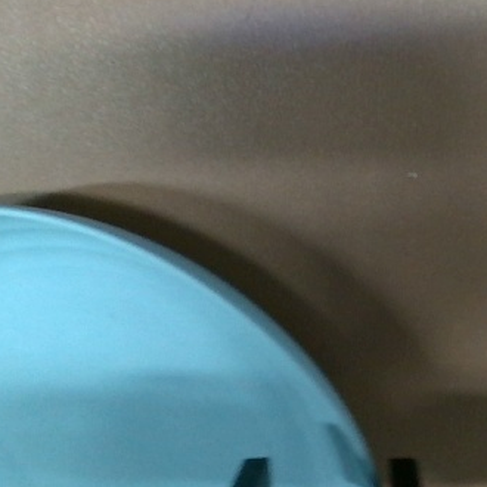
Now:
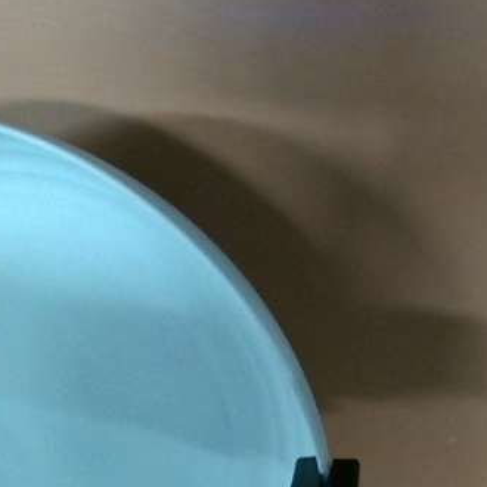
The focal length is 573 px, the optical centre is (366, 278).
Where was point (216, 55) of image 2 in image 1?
[70, 133]
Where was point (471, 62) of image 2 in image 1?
[331, 82]
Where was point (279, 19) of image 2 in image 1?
[123, 82]
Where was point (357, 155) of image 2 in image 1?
[240, 209]
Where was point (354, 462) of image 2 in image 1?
on the gripper
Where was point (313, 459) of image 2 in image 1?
on the gripper
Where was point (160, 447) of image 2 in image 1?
out of view
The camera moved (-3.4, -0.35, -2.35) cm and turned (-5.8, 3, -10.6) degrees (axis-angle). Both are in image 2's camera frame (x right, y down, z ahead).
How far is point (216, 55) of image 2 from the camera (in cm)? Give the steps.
In image 1: (70, 133)
Lens distortion: small
Corrected for the turn = (70, 133) rotated by (5.8, -3, 10.6) degrees = (59, 5)
Shift in x = 59 - 216 = -157 px
Pixels from centre = 59 - 366 = -307 px
Depth = (focal length * move right - pixels from centre * move ahead) / shift = (573 * (-3.4) - (-307) * (-2.35)) / (-157) = (-1948.2 - 721.45) / (-157) = -2669.65 / (-157) = 17.0 cm
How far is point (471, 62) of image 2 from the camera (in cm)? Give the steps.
In image 1: (331, 82)
Lens distortion: small
Corrected for the turn = (331, 82) rotated by (5.8, -3, 10.6) degrees = (343, 8)
Shift in x = 343 - 471 = -128 px
Pixels from centre = 343 - 366 = -23 px
Depth = (focal length * move right - pixels from centre * move ahead) / shift = (573 * (-3.4) - (-23) * (-2.35)) / (-128) = (-1948.2 - 54.05) / (-128) = -2002.25 / (-128) = 15.6 cm
